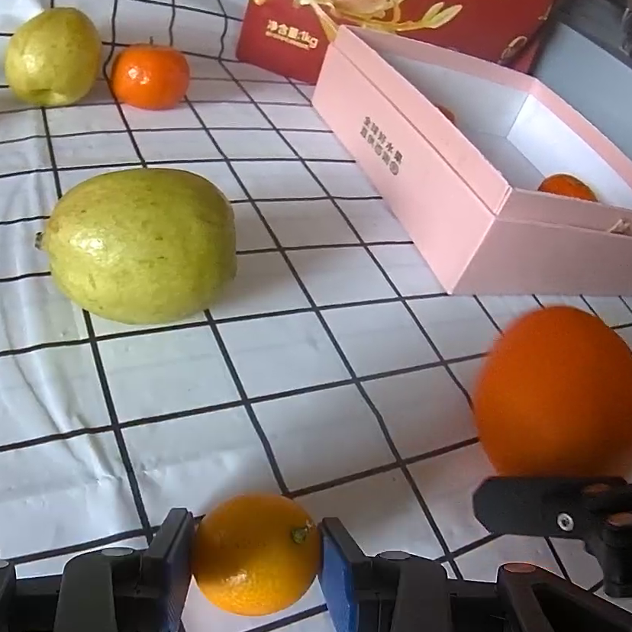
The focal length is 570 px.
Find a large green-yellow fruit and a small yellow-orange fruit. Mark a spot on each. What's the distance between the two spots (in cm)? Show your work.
Large green-yellow fruit: pixel (143, 245), depth ≈ 17.8 cm
Small yellow-orange fruit: pixel (256, 553), depth ≈ 13.1 cm
Gap across the image ≈ 9.2 cm
Depth gap = 17.8 − 13.1 = 4.7 cm
Total distance = √(gap across the image² + depth gap²) = √(9.2² + 4.7²) = 10.3 cm
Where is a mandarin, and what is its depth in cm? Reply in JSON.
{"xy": [150, 76], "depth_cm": 30.1}
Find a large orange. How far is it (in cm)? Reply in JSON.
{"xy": [560, 402], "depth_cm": 17.3}
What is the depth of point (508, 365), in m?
0.19
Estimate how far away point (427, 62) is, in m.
0.36
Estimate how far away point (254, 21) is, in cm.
37.6
